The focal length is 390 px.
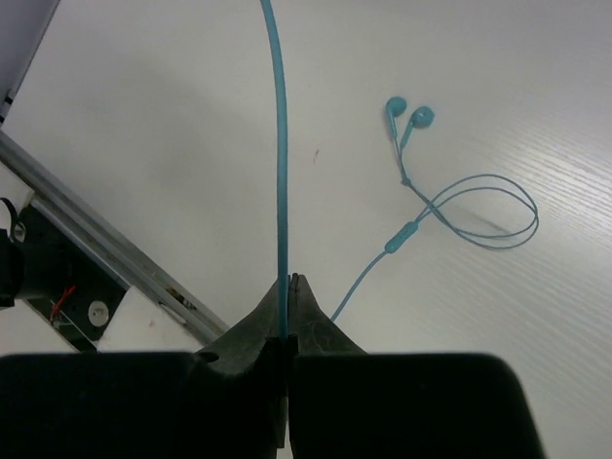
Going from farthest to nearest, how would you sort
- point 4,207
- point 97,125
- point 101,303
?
point 4,207
point 97,125
point 101,303

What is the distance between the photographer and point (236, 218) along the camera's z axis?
0.39 meters

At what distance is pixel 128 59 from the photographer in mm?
452

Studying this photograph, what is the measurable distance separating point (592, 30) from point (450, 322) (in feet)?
0.81

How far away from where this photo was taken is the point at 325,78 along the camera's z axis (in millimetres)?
362

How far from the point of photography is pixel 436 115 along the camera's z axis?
0.32m

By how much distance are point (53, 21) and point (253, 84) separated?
0.33 metres

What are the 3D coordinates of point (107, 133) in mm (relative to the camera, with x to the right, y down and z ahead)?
(-236, -115, 456)

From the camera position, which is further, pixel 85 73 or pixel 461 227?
pixel 85 73

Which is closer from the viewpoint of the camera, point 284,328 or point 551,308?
point 284,328

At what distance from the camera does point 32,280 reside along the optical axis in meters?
0.40

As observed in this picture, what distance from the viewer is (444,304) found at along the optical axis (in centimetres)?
31.0

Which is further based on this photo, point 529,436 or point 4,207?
point 4,207

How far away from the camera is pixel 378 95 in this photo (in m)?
0.34

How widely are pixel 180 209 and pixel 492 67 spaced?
321mm

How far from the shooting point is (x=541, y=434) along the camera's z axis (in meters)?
0.28

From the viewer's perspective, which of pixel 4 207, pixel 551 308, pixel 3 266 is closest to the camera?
pixel 551 308

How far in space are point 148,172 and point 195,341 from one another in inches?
7.63

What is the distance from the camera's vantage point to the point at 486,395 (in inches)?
1.21

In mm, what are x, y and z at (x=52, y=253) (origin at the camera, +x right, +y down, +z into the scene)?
(-288, 28, 431)

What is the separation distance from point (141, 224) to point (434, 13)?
0.36m

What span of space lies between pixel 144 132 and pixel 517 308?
41.2cm

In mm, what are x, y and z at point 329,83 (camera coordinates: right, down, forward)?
(22, -136, 360)
